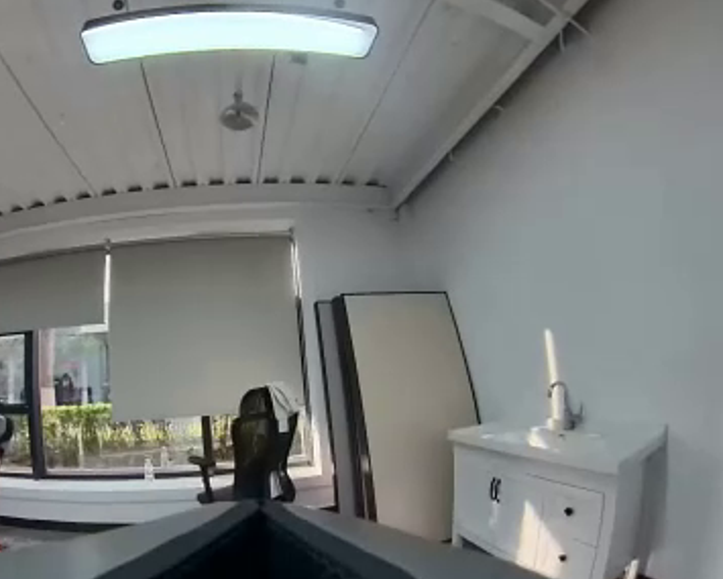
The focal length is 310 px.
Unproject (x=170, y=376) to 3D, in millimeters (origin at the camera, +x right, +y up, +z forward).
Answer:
(-1609, -711, 2198)

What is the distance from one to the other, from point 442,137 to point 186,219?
2.23 metres

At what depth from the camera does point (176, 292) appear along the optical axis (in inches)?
95.60

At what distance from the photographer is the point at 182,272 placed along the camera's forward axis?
250.4cm

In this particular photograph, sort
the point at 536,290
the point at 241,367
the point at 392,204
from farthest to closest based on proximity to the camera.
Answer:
1. the point at 392,204
2. the point at 241,367
3. the point at 536,290

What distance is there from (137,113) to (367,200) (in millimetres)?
2128

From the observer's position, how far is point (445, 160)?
8.760ft

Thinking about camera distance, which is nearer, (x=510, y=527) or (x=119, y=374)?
(x=510, y=527)

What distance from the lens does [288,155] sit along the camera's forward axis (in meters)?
2.47

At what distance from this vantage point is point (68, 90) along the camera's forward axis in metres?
1.18

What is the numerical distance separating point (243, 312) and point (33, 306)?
84.00 inches

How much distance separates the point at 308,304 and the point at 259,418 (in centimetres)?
127.0

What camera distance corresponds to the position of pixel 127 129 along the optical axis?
1.66m

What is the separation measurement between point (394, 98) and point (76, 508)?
4.05 metres

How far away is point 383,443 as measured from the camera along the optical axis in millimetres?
1927

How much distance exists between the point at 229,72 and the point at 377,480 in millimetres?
2693

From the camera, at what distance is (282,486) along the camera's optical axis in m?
1.63

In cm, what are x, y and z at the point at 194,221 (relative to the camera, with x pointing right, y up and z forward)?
(-145.7, 67.0, 251.5)

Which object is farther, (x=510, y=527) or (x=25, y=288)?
(x=25, y=288)

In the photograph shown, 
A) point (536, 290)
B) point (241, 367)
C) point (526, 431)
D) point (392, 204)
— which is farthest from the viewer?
point (392, 204)

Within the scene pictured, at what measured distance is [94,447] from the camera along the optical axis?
179.9cm

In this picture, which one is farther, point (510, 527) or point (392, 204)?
point (392, 204)

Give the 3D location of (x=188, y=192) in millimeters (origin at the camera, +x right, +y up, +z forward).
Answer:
(-1481, 928, 2457)
